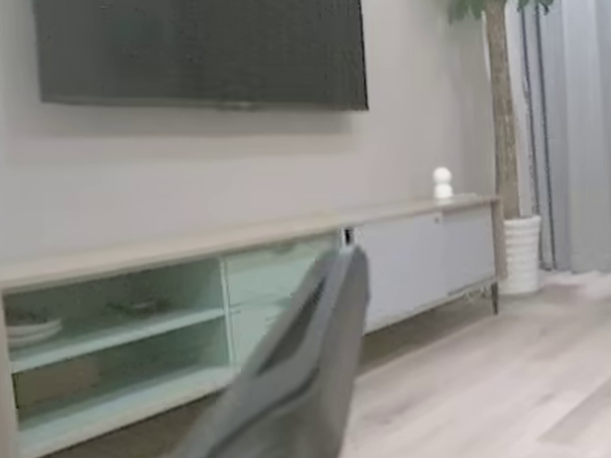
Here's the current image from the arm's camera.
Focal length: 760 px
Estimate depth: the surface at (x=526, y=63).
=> 396.5 cm.
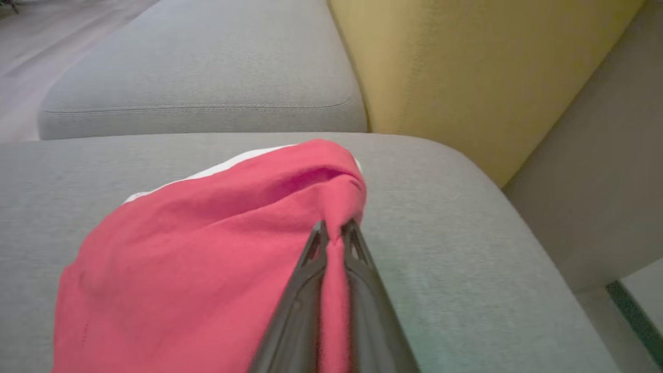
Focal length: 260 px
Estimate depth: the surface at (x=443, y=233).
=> 22.5 cm.
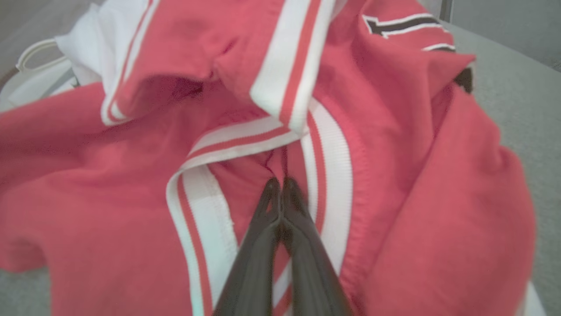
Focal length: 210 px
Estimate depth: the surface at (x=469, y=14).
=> 39.0 cm.
